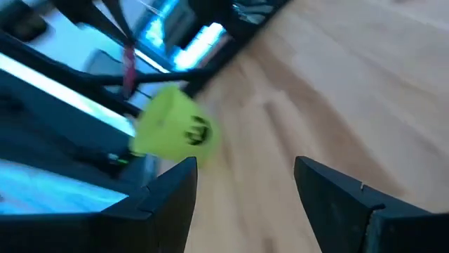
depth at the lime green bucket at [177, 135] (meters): 0.39
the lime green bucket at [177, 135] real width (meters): 0.12
